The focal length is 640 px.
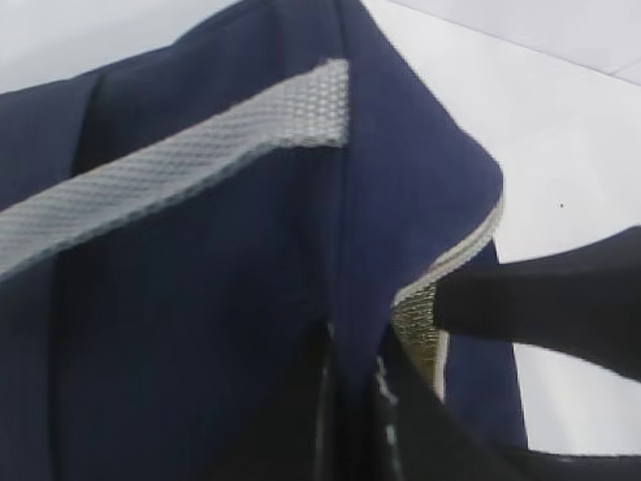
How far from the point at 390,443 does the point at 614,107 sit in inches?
29.54

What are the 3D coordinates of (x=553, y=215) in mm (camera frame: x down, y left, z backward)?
(-24, -219, -597)

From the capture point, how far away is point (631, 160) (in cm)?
71.4

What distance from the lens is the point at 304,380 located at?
9.4cm

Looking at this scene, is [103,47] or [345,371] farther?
[103,47]

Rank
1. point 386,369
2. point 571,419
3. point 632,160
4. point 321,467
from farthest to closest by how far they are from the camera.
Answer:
point 632,160 > point 571,419 > point 386,369 > point 321,467

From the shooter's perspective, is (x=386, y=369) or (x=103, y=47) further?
(x=103, y=47)

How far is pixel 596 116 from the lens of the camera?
27.42 inches

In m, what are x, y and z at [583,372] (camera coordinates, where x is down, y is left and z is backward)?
(0.113, -0.226, -0.555)

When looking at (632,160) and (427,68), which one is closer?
(427,68)

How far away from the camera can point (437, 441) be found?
0.260 feet

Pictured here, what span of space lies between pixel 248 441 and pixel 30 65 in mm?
326

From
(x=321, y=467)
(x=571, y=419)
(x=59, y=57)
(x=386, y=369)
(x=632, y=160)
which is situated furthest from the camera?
(x=632, y=160)

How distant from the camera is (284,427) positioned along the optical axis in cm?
8.3

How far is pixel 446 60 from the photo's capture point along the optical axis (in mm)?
568

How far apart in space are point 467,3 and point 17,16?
37.6 cm

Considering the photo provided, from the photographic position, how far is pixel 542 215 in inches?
23.13

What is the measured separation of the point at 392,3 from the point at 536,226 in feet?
0.779

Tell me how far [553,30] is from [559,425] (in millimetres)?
376

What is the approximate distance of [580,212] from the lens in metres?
0.624

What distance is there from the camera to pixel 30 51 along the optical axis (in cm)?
34.9

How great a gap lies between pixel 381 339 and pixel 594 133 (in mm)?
660

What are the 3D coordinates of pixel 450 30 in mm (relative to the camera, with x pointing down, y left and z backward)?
(-196, -121, -585)
